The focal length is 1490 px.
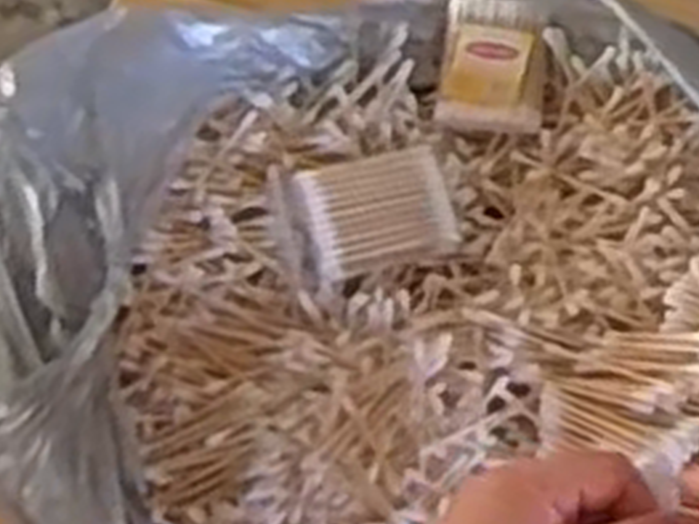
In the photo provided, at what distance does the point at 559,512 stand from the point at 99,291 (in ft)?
0.91

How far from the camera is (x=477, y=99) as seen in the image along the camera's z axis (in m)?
0.79

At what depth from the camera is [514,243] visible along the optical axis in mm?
763

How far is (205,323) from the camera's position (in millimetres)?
747

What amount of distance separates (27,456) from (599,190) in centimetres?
30.3

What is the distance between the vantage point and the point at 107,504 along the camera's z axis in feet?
2.23

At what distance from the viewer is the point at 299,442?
70.6 centimetres

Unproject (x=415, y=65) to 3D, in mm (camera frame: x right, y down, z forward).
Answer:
(36, -104, 804)

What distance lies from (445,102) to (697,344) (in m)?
0.21

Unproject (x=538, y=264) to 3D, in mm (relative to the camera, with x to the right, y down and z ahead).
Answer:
(94, 1, 739)

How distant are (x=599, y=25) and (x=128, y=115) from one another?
0.25 m

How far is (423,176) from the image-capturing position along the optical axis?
0.76m

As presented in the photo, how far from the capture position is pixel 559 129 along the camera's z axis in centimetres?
78.4

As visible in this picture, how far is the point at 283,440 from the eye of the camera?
27.93 inches

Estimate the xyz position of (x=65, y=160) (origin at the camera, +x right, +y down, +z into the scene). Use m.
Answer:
(-0.127, -0.045, 0.710)

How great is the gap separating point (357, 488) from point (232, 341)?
0.10 metres

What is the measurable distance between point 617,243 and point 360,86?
165 millimetres

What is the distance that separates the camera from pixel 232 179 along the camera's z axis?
0.78 metres
